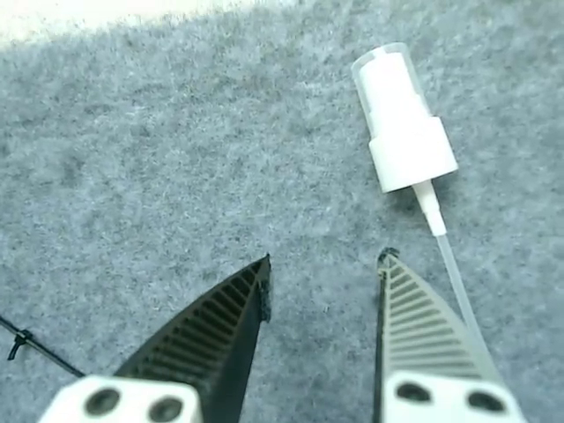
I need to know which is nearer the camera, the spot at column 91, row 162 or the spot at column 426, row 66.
spot at column 426, row 66
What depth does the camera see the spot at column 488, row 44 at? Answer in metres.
0.124
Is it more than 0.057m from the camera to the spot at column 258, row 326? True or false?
True.
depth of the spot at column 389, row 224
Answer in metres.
0.134
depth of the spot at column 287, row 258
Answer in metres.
0.142
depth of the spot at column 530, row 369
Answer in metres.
0.130
